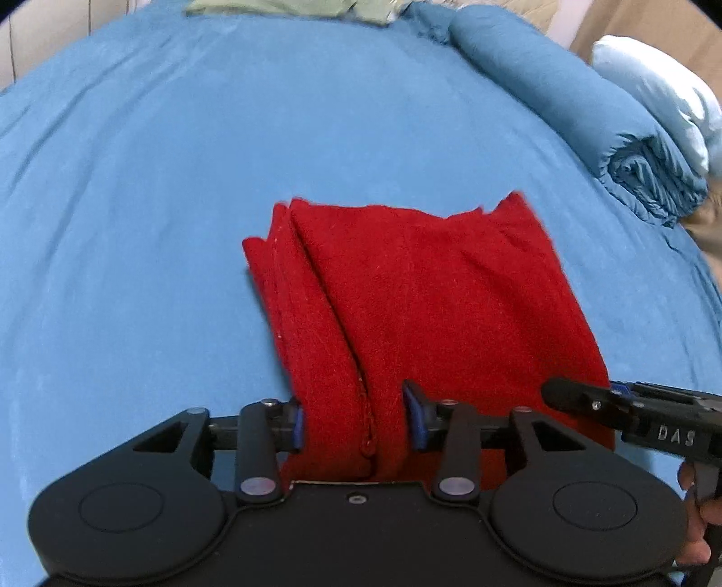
(1) How far is the point at (x=573, y=109) from me, looking through this camera? Reply in plain English.
Solution: Its depth is about 0.436 metres.
(2) please estimate depth for the point at (x=129, y=108)
Reply in plain English.
Solution: I'd estimate 0.269 metres.
(3) Which is the closer of the two, the point at (x=116, y=141) or the point at (x=293, y=361)? Reply in plain English.
Solution: The point at (x=293, y=361).
